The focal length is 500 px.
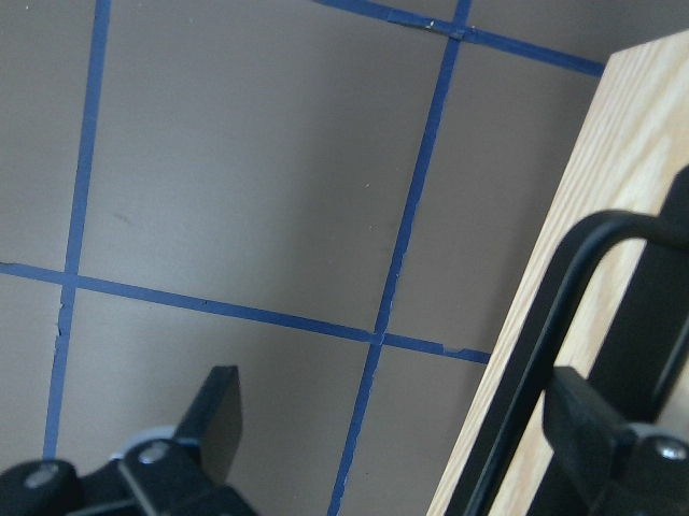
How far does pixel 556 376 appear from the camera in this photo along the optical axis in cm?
13.5

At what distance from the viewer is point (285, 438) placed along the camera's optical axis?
0.417m

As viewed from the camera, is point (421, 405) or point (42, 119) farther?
point (421, 405)

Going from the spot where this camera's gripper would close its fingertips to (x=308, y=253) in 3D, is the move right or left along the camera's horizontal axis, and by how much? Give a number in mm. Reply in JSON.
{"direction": "left", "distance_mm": 46}

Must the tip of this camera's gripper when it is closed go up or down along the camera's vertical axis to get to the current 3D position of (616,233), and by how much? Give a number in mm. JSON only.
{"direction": "up", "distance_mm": 44}

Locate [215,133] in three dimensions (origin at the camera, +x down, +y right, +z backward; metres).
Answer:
(-0.088, -0.099, -0.362)

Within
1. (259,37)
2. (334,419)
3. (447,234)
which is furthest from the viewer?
(334,419)

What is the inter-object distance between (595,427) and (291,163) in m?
0.296

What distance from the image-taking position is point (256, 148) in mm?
366

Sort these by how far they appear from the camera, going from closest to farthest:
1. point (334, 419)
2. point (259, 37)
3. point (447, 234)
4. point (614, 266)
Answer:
1. point (614, 266)
2. point (259, 37)
3. point (447, 234)
4. point (334, 419)

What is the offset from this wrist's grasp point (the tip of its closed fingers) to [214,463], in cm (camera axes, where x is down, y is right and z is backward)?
(0.9, -4.3, 4.3)

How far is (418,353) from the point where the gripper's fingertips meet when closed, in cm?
25.5

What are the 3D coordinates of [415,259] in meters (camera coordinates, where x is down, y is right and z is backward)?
(0.003, 0.048, -0.391)

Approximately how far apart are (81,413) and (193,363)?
0.100 metres

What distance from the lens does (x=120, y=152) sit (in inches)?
14.21

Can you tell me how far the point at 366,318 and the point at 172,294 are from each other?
15.0 cm

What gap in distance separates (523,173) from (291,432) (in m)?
0.278

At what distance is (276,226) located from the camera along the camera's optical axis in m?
0.379

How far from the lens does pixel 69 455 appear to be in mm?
409

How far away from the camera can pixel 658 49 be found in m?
0.259

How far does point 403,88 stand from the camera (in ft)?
1.191

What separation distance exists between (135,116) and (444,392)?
12.54 inches

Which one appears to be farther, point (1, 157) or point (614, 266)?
point (1, 157)

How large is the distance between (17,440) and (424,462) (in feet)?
1.095

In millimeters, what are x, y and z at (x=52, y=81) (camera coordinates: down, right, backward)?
(-122, -209, -348)

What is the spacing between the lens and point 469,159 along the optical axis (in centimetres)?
37.7

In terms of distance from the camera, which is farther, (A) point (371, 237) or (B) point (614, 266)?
(A) point (371, 237)
